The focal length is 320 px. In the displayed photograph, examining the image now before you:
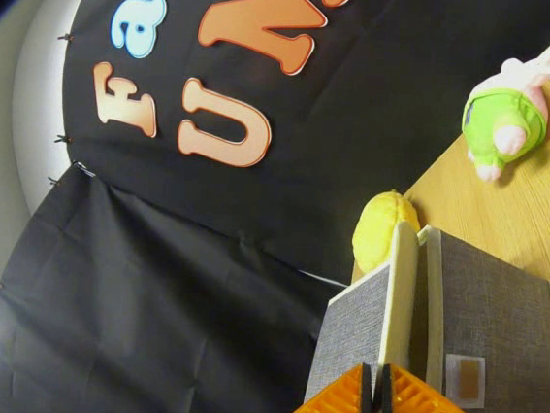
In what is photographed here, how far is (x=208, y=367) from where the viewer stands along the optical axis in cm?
86.6

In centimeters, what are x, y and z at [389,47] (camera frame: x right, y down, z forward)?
(20.6, -39.0, 56.0)

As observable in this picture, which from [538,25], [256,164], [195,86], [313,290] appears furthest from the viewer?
[313,290]

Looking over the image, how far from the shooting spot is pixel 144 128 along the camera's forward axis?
96.8cm

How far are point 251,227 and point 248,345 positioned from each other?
0.469 meters

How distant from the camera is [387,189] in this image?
840mm

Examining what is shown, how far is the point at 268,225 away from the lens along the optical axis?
3.699ft

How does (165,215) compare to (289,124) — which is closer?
(289,124)

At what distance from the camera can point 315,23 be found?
22.71 inches

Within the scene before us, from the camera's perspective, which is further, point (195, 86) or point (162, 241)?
point (162, 241)

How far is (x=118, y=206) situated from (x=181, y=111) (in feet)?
1.723

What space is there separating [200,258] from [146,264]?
0.198 metres

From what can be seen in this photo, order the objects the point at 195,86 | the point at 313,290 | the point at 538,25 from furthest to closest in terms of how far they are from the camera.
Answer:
1. the point at 313,290
2. the point at 195,86
3. the point at 538,25

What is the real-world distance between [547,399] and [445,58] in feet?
2.238

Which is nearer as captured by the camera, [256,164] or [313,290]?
[256,164]

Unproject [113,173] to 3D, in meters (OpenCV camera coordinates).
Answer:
(-0.656, -0.159, 1.149)

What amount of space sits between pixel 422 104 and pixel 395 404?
0.699 meters

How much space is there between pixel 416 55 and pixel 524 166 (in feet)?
1.206

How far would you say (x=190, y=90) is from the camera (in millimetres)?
809

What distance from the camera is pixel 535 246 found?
268 mm

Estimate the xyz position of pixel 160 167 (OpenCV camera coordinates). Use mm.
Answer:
(-408, -157, 1061)

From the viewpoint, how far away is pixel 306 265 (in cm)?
124.4

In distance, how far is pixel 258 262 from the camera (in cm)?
109.9
